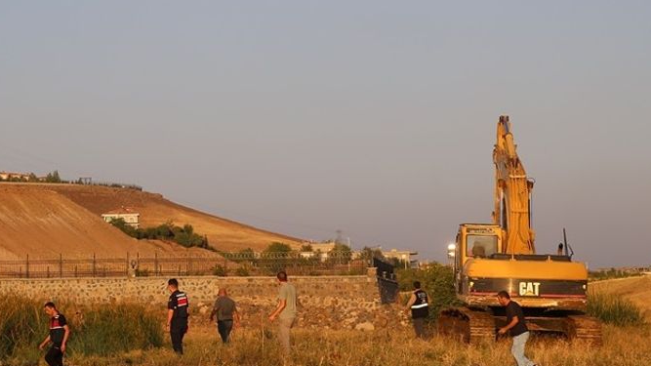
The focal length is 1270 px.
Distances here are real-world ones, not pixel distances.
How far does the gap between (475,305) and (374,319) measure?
18.4 metres

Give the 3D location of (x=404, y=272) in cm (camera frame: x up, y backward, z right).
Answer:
(-460, -6513, 404)

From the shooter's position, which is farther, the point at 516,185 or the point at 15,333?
the point at 516,185

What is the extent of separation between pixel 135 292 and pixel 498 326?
83.4ft

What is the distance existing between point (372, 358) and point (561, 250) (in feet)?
29.4

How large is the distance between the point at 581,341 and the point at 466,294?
135 inches

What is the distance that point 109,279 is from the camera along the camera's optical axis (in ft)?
177

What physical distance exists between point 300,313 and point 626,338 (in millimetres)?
19982

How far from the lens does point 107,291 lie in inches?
2101

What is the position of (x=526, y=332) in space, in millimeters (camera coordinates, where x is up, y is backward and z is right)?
(-2606, -22311, 3505)

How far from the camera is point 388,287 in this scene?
54969 mm

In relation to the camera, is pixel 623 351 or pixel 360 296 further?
pixel 360 296

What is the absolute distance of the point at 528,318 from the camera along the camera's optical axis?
101 feet

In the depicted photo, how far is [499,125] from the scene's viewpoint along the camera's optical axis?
34871 millimetres

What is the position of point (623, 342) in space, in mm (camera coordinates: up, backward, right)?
(-3728, -30064, 6971)

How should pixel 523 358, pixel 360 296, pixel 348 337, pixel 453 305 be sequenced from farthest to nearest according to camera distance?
1. pixel 360 296
2. pixel 453 305
3. pixel 348 337
4. pixel 523 358

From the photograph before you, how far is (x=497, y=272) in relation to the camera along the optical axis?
30.0 meters

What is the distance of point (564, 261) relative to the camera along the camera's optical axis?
30.1 meters

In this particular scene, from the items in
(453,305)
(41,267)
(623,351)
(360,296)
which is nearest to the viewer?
(623,351)

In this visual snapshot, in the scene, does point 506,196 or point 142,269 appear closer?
point 506,196

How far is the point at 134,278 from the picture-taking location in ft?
178

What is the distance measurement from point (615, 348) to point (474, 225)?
6.85 metres

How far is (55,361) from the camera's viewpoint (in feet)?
71.9
